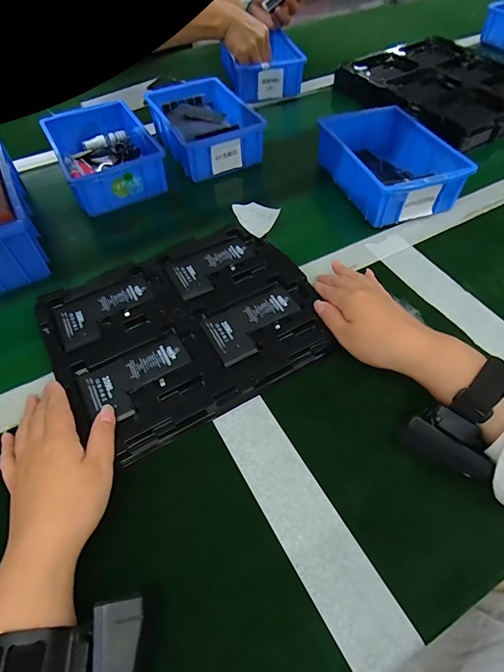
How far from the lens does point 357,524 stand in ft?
0.97

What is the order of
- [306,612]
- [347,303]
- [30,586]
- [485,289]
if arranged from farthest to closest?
[485,289] → [347,303] → [306,612] → [30,586]

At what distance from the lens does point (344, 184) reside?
0.54 metres

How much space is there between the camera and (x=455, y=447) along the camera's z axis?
0.30 m

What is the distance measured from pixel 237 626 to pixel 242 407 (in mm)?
162

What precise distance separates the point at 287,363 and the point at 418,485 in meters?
0.15

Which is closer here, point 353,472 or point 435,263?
point 353,472

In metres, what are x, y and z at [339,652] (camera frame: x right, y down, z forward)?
(0.058, 0.211, 0.252)

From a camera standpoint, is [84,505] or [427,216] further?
[427,216]

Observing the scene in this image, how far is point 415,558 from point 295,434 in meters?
0.13

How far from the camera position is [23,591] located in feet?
0.75

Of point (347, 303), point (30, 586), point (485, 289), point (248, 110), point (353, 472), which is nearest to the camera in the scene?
point (30, 586)

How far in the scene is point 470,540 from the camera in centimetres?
28.7

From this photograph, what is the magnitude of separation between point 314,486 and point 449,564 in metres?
0.11

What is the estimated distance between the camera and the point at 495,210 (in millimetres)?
513

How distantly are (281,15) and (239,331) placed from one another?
0.73 meters

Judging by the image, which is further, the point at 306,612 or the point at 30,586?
the point at 306,612

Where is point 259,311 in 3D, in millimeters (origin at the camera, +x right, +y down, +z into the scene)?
(8, -26, 402)

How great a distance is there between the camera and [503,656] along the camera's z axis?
215 millimetres

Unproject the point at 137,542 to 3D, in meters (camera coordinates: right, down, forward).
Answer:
(-0.082, 0.148, 0.272)

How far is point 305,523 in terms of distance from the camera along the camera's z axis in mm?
298

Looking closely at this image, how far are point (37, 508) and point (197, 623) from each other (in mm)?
135

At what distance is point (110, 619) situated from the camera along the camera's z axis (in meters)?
0.23
